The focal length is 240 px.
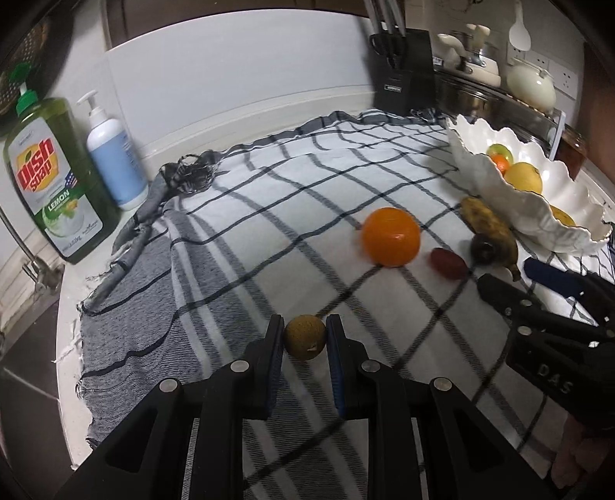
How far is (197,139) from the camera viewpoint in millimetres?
329

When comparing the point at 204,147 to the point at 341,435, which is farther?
the point at 204,147

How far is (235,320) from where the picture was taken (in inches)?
6.02

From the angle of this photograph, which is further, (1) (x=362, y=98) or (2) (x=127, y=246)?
(1) (x=362, y=98)

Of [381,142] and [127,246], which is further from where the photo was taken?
[381,142]

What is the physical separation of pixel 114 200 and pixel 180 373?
27.7cm

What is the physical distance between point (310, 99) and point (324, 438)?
0.51 meters

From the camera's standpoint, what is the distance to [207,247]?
0.669ft

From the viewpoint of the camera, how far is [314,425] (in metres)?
0.10

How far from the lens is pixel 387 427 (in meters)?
0.05

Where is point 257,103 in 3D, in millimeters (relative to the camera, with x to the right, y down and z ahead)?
(-88, -265, 364)

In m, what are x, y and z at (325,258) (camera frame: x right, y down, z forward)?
(0.014, 0.007, 0.185)

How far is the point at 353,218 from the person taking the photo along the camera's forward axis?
0.22 metres

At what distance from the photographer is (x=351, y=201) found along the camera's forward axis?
0.23 meters

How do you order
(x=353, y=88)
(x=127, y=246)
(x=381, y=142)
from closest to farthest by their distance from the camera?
(x=127, y=246)
(x=381, y=142)
(x=353, y=88)

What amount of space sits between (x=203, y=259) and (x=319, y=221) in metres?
0.11

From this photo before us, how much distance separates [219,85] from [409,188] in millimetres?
332

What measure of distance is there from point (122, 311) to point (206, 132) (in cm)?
30.1

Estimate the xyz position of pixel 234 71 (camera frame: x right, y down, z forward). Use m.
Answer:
(-0.120, -0.299, 0.301)

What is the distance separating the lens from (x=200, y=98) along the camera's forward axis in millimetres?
300

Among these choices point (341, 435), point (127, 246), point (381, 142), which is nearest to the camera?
point (341, 435)

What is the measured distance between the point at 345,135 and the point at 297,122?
0.11 m

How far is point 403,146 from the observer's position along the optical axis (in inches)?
12.99
